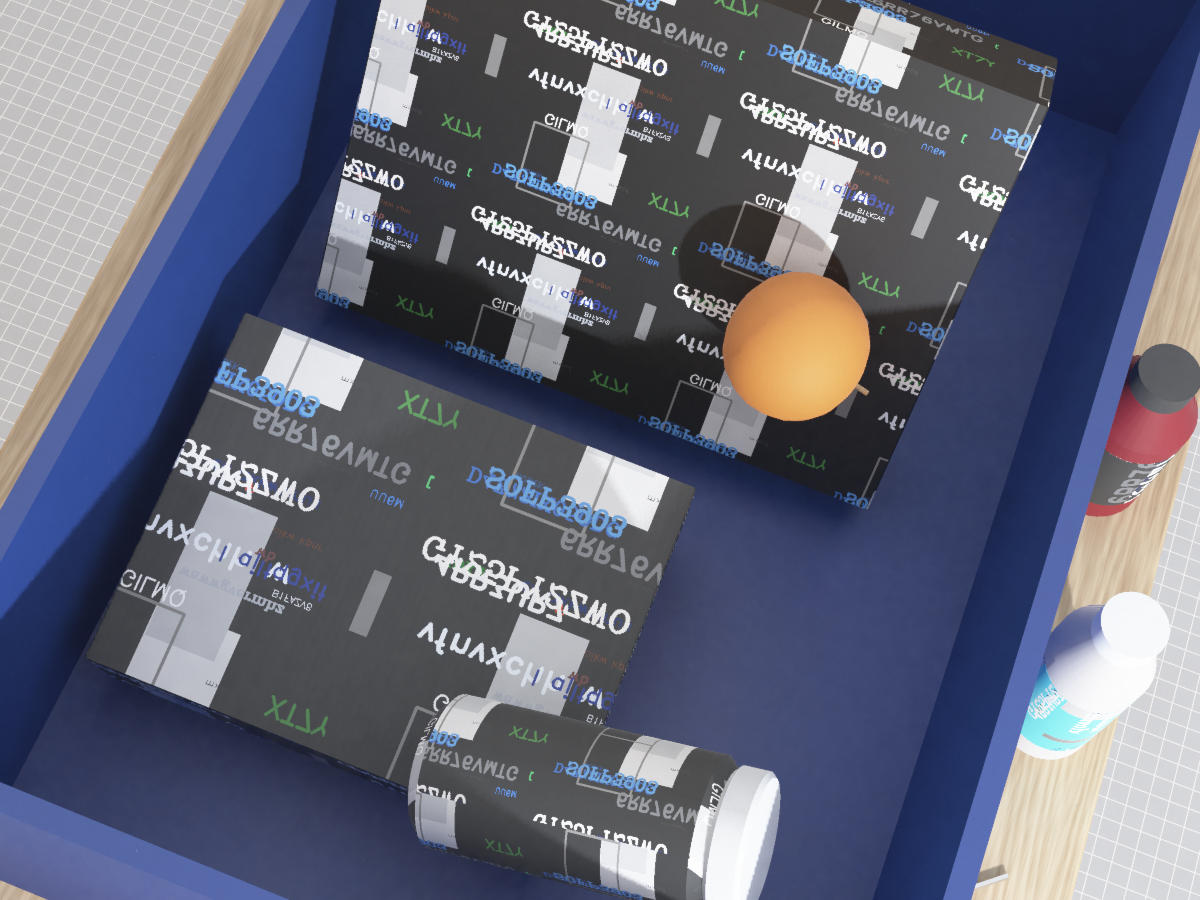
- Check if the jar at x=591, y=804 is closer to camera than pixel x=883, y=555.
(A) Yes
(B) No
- (A) Yes
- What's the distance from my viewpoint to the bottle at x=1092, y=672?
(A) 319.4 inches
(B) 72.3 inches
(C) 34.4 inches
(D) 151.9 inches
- (C) 34.4 inches
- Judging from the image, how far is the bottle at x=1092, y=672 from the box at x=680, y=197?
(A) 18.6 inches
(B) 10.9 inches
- (B) 10.9 inches
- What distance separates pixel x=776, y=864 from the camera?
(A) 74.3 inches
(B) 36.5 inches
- (B) 36.5 inches
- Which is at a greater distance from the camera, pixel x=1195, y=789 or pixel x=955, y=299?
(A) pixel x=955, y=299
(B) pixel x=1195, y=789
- (B) pixel x=1195, y=789
